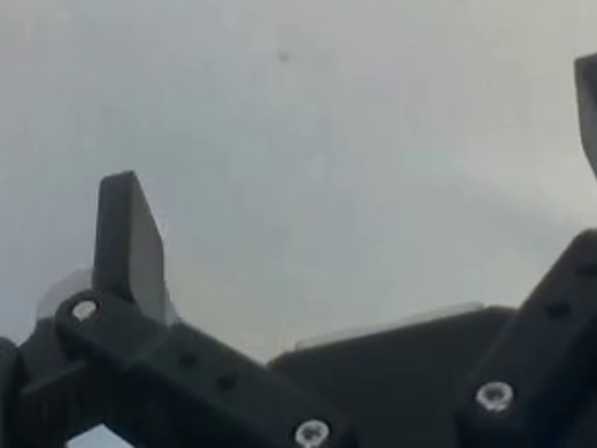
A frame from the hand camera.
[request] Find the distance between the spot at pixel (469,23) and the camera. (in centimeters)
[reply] approx. 49cm
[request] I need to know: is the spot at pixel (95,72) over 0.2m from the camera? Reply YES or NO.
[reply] YES
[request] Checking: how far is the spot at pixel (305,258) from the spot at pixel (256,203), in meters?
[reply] approx. 0.04m
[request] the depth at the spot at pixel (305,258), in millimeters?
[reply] approx. 549mm
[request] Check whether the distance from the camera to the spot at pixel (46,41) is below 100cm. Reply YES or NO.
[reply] YES
